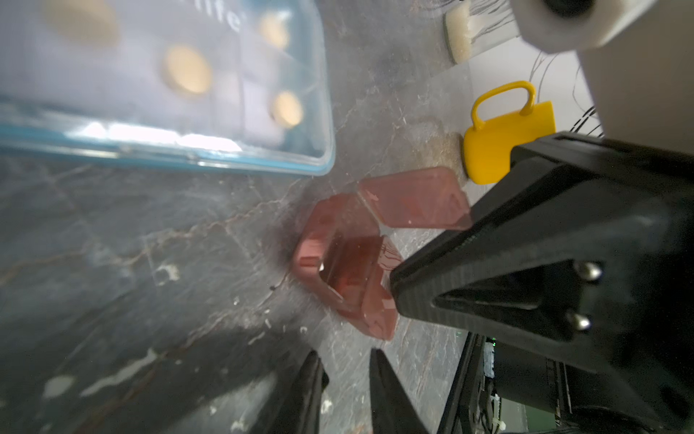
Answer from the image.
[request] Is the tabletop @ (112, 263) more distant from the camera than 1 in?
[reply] Yes.
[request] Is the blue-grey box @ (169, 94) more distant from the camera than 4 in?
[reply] No.
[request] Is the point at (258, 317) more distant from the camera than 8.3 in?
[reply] No.
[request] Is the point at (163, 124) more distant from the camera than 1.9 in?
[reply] Yes.
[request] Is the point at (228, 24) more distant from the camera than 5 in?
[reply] No.
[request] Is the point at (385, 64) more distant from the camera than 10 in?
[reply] No.
